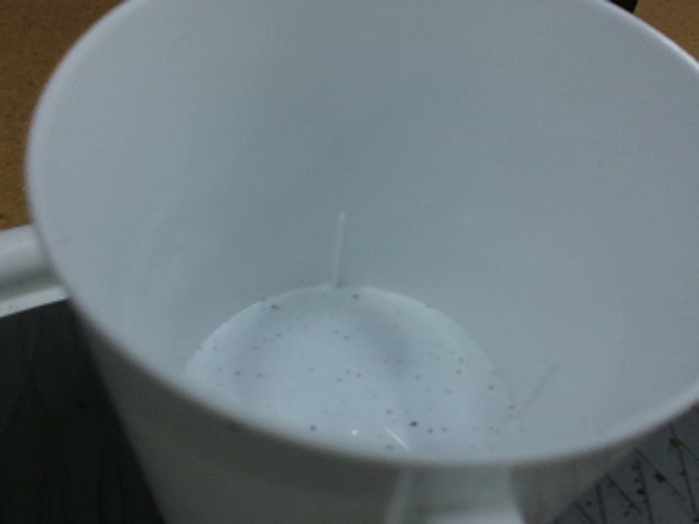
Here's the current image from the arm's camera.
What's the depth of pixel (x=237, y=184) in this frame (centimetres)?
10.8 centimetres

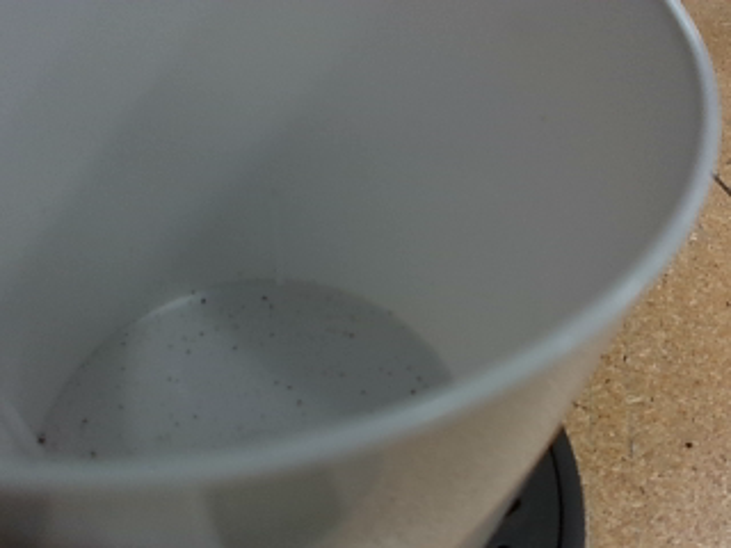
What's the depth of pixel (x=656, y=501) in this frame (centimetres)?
17.9 centimetres

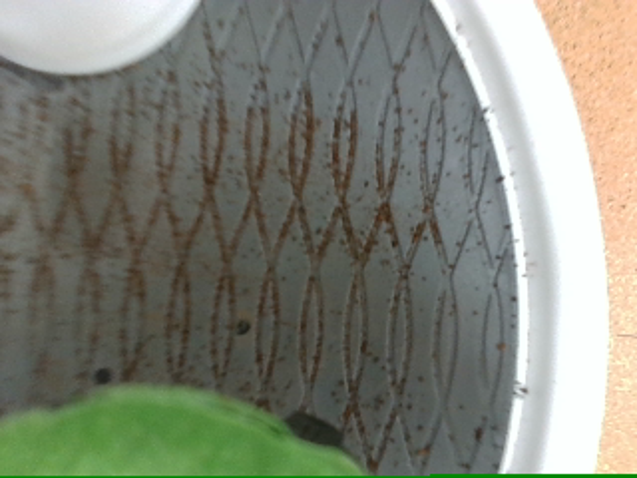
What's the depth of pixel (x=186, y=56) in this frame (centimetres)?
13.7 centimetres

